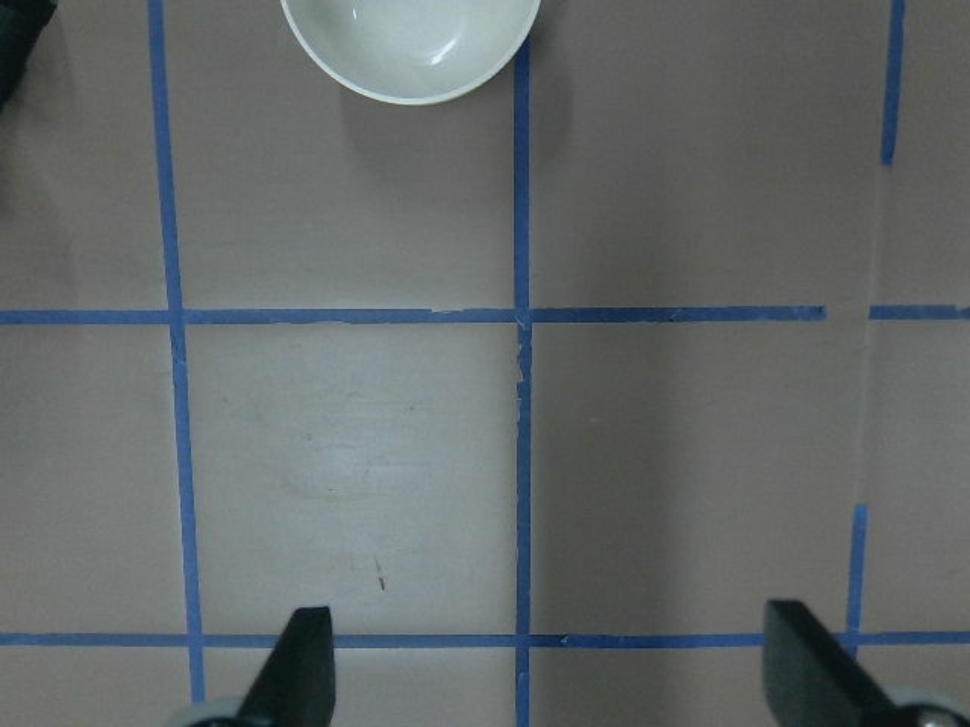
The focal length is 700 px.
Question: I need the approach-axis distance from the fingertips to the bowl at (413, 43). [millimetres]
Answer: 325 millimetres

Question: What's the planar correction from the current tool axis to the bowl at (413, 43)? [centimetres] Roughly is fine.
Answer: 6 centimetres to the left and 23 centimetres up

